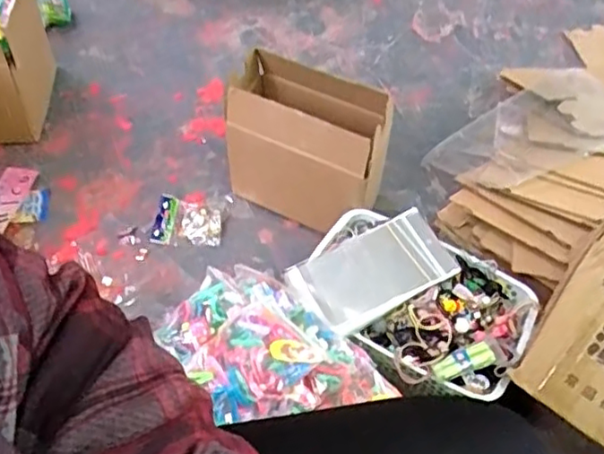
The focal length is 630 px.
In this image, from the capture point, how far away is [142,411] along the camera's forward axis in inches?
9.72

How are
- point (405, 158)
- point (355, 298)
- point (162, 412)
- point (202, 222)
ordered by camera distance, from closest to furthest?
point (162, 412), point (355, 298), point (202, 222), point (405, 158)

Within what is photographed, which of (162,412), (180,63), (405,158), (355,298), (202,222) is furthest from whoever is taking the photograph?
(180,63)

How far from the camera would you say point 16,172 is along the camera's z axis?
108.7 cm

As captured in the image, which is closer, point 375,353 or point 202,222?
point 375,353

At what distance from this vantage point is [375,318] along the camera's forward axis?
78.7cm

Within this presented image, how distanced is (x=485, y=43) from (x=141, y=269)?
87.7cm

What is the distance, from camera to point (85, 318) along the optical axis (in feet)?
0.904

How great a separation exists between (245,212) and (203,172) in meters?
0.115

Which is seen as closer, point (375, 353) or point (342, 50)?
point (375, 353)

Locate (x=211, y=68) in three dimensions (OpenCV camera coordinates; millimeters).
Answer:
(-177, -311, 1236)

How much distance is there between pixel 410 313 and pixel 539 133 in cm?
45.7

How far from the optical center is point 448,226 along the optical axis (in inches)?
39.59

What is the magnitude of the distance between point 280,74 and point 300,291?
1.184ft

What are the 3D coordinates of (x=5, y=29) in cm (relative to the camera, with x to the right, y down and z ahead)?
(-46.5, -31.0, 98.5)

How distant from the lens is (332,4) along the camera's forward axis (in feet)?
4.523

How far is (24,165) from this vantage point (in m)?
1.095

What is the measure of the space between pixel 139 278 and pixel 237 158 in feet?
0.769

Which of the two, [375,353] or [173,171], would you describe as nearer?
[375,353]

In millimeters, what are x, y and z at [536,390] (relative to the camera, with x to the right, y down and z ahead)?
(268, 187, 719)

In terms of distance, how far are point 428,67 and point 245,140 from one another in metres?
0.511

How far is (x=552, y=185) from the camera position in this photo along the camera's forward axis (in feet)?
3.074

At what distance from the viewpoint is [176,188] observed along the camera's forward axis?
1.054m
